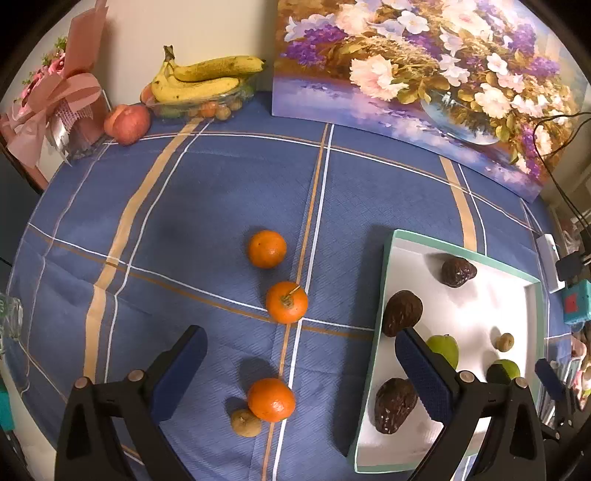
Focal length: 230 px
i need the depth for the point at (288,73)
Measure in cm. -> 25.2 centimeters.
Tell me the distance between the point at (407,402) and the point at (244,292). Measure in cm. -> 17.8 centimeters.
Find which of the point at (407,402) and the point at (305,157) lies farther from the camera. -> The point at (305,157).
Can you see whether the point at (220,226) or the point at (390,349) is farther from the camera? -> The point at (220,226).
